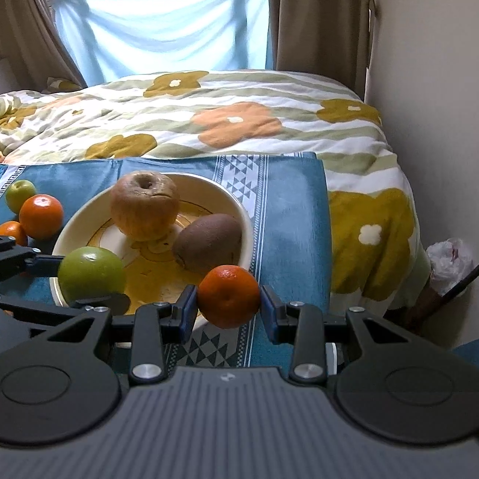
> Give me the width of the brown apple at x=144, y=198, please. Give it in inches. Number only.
2.6
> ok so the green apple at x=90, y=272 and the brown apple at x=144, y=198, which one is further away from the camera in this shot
brown apple
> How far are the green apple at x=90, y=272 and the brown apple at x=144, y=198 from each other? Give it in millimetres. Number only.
85
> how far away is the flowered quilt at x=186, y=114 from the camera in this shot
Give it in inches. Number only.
34.0
